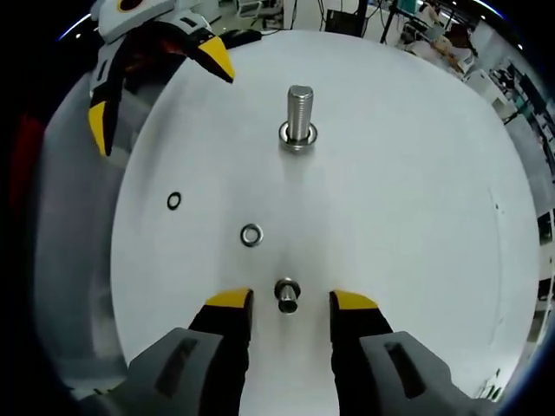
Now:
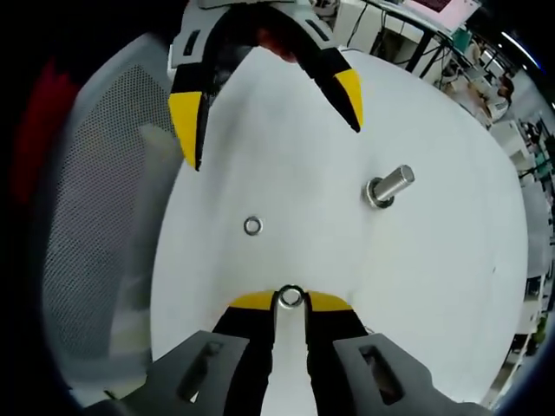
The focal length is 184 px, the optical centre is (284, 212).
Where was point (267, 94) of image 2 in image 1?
[193, 88]
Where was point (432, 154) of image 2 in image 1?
[376, 94]
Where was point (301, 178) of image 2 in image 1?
[216, 146]
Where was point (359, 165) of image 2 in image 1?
[279, 119]
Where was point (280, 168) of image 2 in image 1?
[198, 144]
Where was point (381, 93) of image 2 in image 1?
[309, 55]
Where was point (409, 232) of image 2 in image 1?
[358, 172]
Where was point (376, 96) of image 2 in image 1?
[303, 59]
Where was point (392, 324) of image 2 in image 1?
[365, 293]
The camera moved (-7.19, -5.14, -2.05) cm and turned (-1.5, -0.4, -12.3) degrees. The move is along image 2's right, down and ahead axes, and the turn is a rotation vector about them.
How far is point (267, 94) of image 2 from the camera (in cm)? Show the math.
Match in image 1: (193, 88)
Lens distortion: too large to triangulate
Estimated depth: about 23.3 cm
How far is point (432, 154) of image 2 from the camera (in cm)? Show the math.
Match in image 1: (376, 94)
Lens distortion: too large to triangulate
Estimated depth: about 22.1 cm
